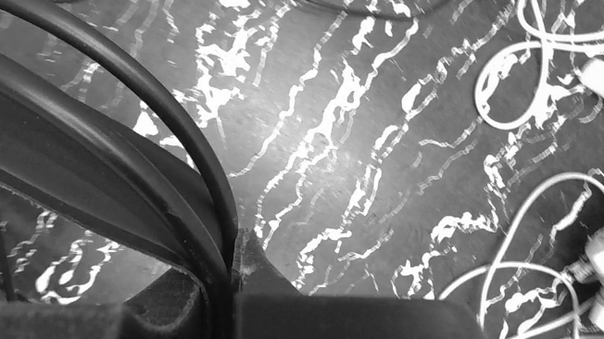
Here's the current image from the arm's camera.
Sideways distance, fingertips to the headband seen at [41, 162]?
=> left by 0.038 meters
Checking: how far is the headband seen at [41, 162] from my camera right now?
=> 0.087 meters
